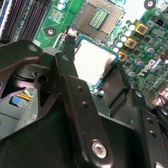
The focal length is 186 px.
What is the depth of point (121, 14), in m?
0.19
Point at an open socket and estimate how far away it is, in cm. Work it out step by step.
Location: (99, 17)
Edge pixels: (81, 8), (114, 27)
Size in pixels = √((114 − 81)² + (27 − 8)²) = 38 px
Real size ≈ 3.9 cm
Depth = focal length × real size ÷ size in pixels = 186 × 3.9 ÷ 38 = 19.1 cm
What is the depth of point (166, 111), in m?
0.12
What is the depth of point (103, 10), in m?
0.19
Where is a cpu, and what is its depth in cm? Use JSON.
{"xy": [95, 58], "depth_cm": 14.7}
